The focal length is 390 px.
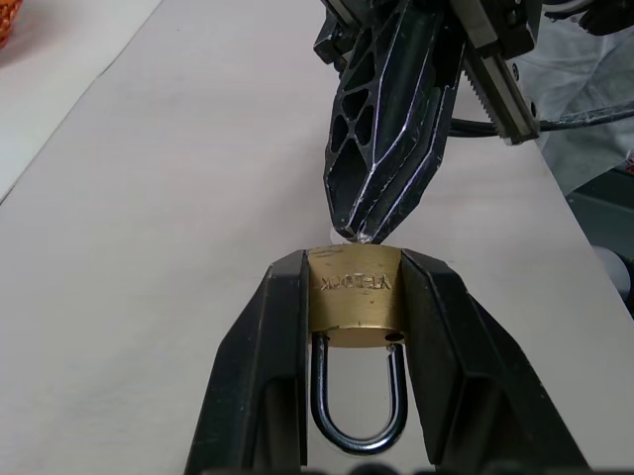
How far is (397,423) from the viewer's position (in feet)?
0.272

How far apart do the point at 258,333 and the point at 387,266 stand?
1.49 inches

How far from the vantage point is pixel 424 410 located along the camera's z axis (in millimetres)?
75

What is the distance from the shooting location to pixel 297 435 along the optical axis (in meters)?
0.065

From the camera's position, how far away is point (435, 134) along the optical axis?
10.3 cm

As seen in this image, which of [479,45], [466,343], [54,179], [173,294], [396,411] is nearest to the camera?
[466,343]

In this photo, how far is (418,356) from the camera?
0.078m

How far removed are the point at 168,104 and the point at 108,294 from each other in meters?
0.174

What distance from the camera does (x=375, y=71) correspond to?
0.098 meters

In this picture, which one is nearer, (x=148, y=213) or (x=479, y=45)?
(x=479, y=45)

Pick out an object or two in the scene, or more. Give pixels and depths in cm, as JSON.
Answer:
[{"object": "key", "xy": [364, 238], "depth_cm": 10.1}, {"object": "brass padlock", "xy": [354, 293], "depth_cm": 8.6}]

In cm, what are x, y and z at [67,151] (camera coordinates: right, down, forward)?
(-17.2, -6.0, 26.6)

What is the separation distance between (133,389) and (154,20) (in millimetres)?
386

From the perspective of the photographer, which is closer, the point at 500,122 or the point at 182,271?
the point at 500,122

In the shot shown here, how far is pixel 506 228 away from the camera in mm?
240

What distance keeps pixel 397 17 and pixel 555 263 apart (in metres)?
0.185

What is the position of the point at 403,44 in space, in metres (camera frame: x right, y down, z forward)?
(0.022, -0.049, 0.097)

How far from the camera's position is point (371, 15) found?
0.376 ft
